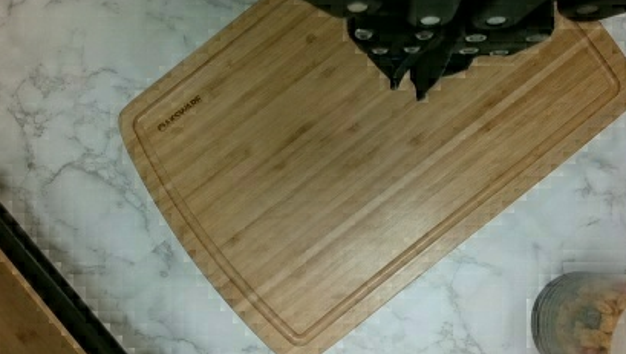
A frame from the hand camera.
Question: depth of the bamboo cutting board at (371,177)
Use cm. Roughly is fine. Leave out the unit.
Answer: 44

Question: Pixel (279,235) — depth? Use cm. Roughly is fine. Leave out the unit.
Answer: 44

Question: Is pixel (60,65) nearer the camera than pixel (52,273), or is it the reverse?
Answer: pixel (52,273)

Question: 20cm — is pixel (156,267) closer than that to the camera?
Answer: no

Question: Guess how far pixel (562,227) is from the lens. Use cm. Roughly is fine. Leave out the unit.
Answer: 43

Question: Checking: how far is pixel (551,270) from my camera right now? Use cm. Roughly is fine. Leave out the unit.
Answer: 42

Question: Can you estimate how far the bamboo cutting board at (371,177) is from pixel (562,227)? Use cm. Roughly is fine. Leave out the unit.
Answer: 18

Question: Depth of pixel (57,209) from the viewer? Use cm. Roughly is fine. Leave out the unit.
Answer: 47

